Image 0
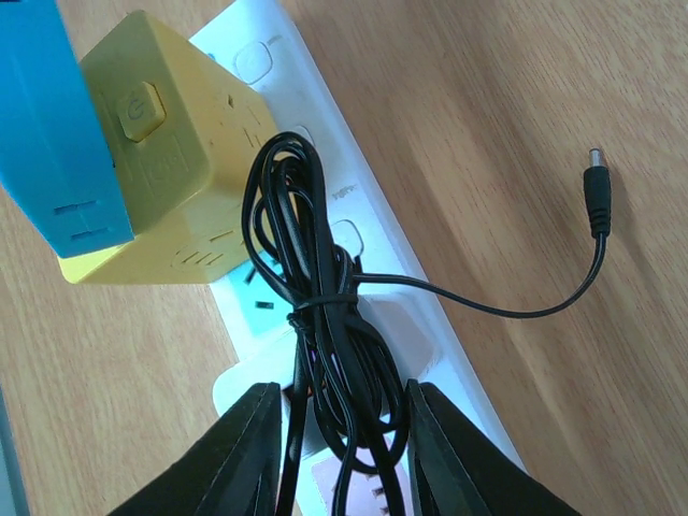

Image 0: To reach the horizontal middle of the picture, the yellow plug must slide right.
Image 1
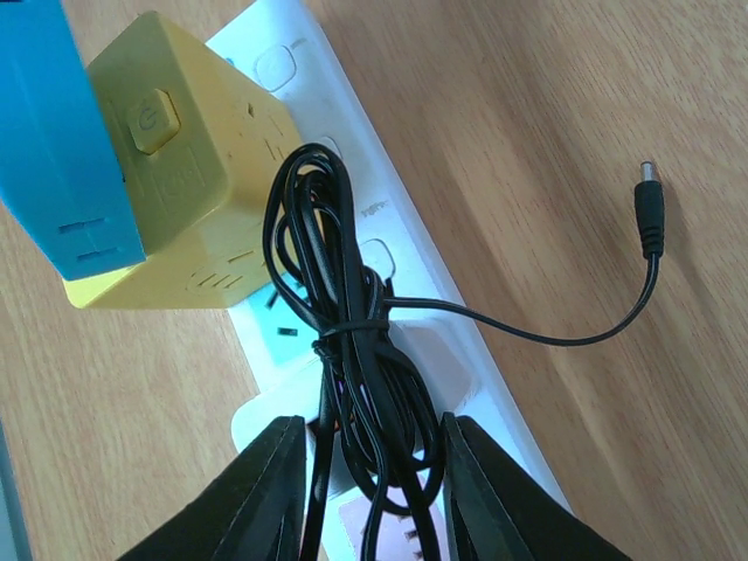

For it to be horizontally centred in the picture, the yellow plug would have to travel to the right.
